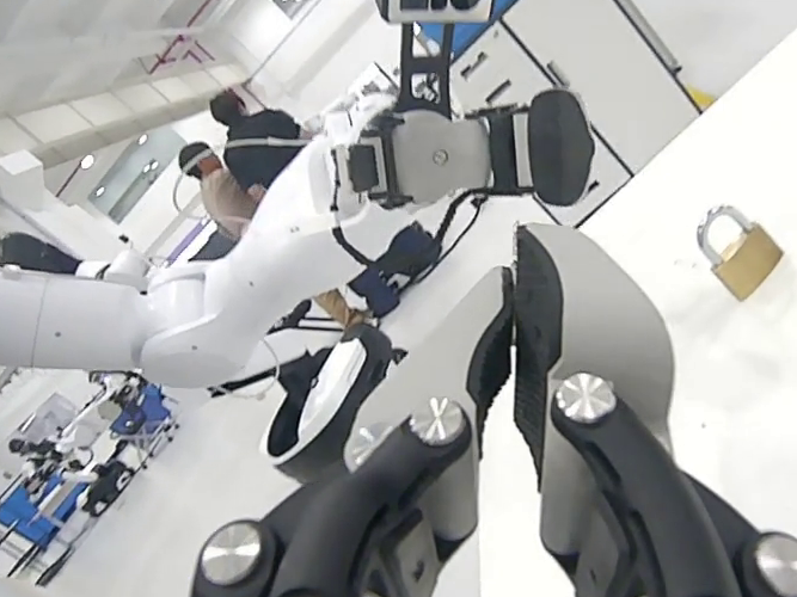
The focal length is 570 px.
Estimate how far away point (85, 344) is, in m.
0.497
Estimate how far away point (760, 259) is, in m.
0.376
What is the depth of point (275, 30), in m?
5.701
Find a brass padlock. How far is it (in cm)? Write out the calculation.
Pixel: (745, 256)
Endpoints: (711, 271), (758, 224)
Apparent size = √((758 − 711)² + (271 − 224)²) = 66 px
Physical size ≈ 4.4 cm
Depth = focal length × physical size / apparent size = 570 × 4.4 / 66 = 38.0 cm
